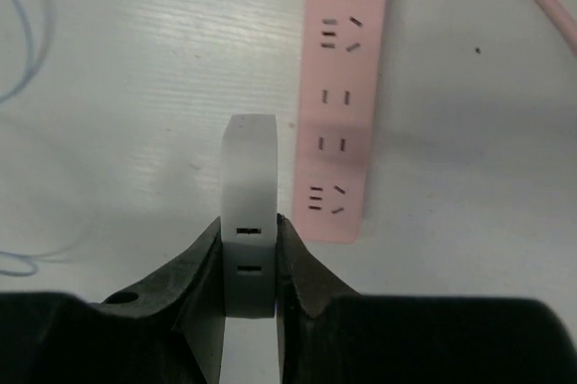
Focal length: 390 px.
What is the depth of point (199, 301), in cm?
7.3
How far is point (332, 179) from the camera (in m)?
0.24
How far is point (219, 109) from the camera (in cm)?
27.3
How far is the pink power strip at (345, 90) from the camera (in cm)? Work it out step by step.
True size ≈ 4.4 cm
Endpoints: (301, 86), (375, 93)
Size in pixels = √((375 − 301)² + (93 − 86)²) = 74 px
Depth = focal length × true size / size in pixels = 390 × 4.4 / 74 = 23.2 cm
